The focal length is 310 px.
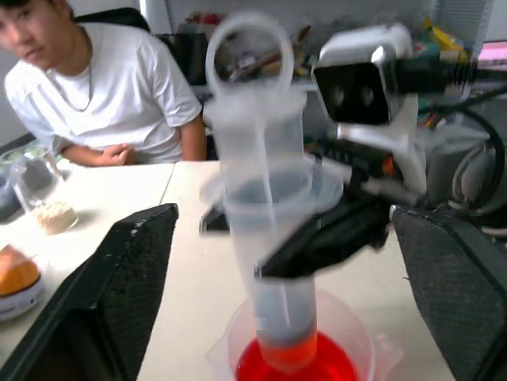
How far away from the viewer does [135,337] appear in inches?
2.74

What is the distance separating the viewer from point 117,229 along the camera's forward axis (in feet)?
0.247

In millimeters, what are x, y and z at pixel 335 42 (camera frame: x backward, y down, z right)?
(-162, -78, 43)

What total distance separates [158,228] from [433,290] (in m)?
0.074

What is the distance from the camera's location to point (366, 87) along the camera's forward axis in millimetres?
154

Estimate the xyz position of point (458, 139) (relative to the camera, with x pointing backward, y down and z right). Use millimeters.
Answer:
(-235, -39, 156)

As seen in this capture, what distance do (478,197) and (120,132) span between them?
33.23 inches

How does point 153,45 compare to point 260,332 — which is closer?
point 260,332

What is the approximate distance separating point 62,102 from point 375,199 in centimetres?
91.3

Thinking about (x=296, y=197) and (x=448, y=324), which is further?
(x=296, y=197)

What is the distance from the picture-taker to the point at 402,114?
168 millimetres

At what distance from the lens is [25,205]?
1.424ft

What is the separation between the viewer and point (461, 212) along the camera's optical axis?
0.264m

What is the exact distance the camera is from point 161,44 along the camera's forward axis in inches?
32.47

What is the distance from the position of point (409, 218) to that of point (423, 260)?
0.012 metres

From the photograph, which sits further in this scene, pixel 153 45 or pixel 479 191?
pixel 153 45

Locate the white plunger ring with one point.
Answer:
[250, 56]

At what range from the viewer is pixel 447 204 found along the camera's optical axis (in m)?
0.258
